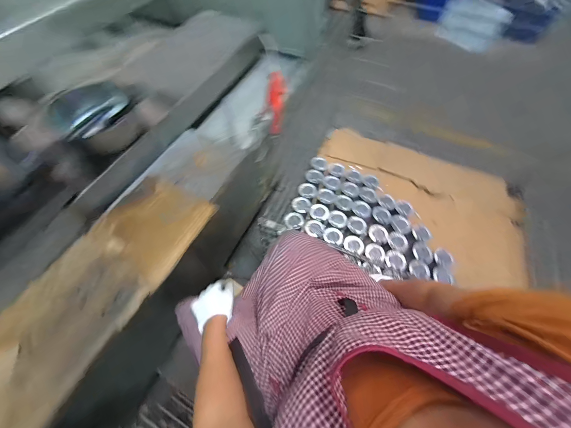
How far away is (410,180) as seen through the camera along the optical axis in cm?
138.1

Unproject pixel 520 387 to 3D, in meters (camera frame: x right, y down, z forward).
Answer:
(0.167, 0.123, 0.172)

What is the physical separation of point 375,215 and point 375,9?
1.753 meters

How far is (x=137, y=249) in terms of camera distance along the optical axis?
494 millimetres

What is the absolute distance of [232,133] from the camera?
2.501ft

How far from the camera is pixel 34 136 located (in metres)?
0.474

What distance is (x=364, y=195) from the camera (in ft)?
4.020

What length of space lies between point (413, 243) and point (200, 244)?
0.931 metres

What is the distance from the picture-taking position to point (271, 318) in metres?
0.514

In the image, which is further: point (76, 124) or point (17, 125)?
point (76, 124)

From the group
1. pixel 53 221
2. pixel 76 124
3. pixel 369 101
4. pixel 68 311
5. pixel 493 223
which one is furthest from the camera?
pixel 369 101

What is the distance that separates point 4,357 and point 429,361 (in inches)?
24.84

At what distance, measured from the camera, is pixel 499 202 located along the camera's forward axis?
1.244m

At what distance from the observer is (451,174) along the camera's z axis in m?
1.274

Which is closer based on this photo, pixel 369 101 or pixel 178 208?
pixel 178 208

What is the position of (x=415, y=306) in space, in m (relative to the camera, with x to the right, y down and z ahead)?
(0.251, 0.177, 0.464)

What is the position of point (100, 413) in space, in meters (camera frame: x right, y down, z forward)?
(-0.480, 0.519, 0.628)

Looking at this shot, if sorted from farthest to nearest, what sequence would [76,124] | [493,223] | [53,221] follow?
[493,223] → [76,124] → [53,221]

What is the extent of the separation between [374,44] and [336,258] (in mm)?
1444

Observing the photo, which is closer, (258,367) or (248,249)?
(258,367)

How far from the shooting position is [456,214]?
1302 mm

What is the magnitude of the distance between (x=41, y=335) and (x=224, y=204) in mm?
723

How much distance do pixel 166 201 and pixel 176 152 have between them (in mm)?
141
